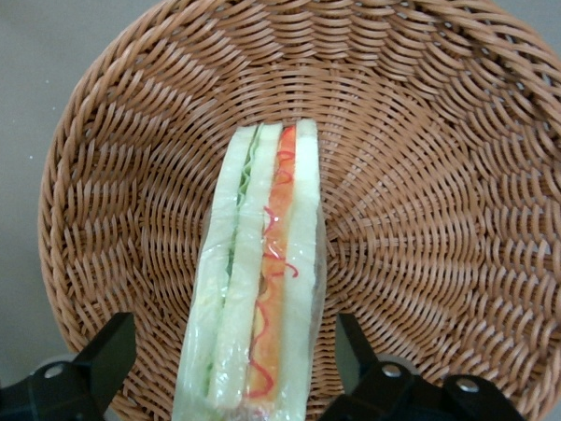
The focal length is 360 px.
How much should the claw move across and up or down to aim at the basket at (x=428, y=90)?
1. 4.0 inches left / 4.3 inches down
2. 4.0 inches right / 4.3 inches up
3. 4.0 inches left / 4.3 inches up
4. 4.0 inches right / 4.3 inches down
2. 4.0 inches right / 4.3 inches up

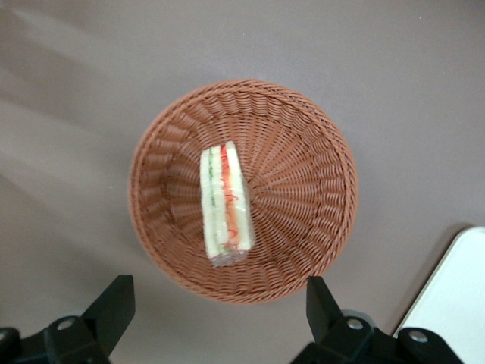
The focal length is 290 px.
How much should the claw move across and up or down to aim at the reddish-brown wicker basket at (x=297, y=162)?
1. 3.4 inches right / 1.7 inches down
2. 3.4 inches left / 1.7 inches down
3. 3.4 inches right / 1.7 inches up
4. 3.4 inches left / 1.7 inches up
3. 3.4 inches right / 1.7 inches up

